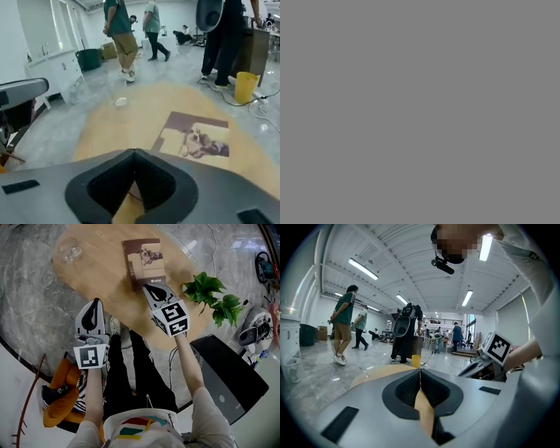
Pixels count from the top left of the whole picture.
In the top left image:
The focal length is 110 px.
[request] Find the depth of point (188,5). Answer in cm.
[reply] It's roughly 366.1 centimeters from the lens.
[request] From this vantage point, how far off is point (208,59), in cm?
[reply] Close to 120.6 centimeters.
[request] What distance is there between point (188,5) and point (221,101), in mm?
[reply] Straight line: 6046 millimeters.
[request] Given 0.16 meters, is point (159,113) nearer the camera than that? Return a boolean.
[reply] False
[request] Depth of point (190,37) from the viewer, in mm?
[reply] Roughly 4544 millimeters from the viewpoint.
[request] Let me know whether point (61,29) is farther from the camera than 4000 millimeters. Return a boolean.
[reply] False
